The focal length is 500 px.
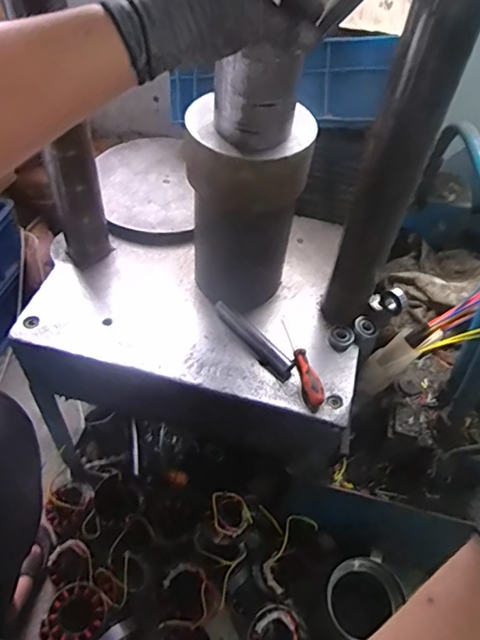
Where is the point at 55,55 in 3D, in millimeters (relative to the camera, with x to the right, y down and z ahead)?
(-122, -174, 331)

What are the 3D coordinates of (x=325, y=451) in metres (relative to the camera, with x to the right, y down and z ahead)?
(0.117, 0.181, 0.681)

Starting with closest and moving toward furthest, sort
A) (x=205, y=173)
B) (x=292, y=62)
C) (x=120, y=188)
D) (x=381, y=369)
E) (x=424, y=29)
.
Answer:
(x=424, y=29) < (x=292, y=62) < (x=205, y=173) < (x=381, y=369) < (x=120, y=188)

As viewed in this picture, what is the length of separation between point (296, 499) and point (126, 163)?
2.166ft

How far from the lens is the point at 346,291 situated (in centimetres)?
66.9

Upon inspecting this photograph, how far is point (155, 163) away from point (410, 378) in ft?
1.898

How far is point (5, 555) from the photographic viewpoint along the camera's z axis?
0.569 metres

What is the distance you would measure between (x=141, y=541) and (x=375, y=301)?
0.563 m

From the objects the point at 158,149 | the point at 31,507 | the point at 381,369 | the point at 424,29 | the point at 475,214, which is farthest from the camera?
the point at 475,214

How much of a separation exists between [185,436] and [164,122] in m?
0.775

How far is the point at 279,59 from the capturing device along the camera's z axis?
0.467m

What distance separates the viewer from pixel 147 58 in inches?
14.62

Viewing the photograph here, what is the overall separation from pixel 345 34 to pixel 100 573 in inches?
37.82

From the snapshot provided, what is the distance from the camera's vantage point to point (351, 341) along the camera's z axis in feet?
2.277

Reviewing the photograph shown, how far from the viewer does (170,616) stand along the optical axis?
0.810 metres

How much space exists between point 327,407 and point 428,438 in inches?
7.41

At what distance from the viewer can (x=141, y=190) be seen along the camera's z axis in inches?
33.50

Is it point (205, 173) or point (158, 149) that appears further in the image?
point (158, 149)

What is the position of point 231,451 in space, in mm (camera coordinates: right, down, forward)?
(-16, 238, 904)

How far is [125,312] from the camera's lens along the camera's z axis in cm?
71.0

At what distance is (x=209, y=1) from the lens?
1.189 ft

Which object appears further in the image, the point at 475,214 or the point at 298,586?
the point at 475,214
